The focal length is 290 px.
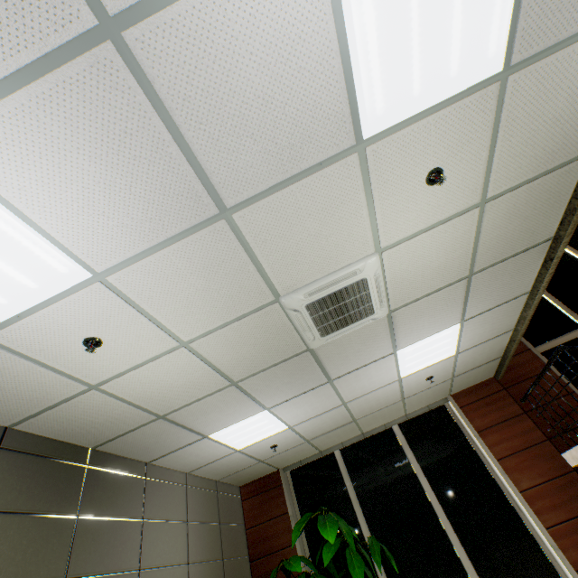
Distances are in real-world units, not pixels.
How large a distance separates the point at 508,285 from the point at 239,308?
3.40 metres

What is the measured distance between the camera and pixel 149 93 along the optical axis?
4.71 ft

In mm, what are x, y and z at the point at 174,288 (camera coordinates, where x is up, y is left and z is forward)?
(4, 898, 2271)

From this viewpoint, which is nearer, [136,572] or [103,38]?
[103,38]

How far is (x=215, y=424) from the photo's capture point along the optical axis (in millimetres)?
4047

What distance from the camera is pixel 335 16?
4.70 feet

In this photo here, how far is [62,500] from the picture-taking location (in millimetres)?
3045

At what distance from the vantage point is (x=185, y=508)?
463 centimetres

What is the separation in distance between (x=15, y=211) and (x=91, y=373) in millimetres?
1625

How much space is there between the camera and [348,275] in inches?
104

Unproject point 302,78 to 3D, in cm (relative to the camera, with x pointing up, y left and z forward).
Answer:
(114, -8, 156)

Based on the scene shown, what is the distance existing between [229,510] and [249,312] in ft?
17.1

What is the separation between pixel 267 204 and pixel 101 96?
1.03 metres

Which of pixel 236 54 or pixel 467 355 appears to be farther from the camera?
pixel 467 355

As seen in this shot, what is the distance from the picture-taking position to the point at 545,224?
9.90 feet

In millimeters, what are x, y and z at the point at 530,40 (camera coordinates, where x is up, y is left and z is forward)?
(1501, -1457, 1743)

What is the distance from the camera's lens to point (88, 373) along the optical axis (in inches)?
104

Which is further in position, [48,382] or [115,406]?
[115,406]

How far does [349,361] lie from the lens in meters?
3.89

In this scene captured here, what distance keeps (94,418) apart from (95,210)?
256cm

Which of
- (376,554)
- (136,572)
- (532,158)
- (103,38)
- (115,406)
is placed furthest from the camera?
(376,554)

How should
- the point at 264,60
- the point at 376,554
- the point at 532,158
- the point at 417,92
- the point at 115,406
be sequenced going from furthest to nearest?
the point at 376,554, the point at 115,406, the point at 532,158, the point at 417,92, the point at 264,60

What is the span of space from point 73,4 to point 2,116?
0.60 m
